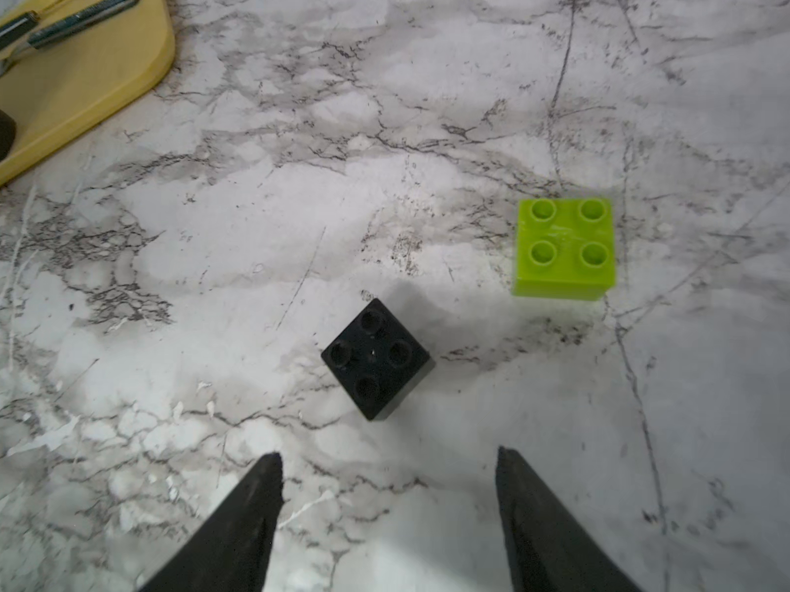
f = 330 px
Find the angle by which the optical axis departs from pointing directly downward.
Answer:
22°
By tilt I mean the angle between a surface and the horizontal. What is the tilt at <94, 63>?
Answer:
2°
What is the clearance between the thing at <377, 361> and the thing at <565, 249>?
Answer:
4.0 centimetres
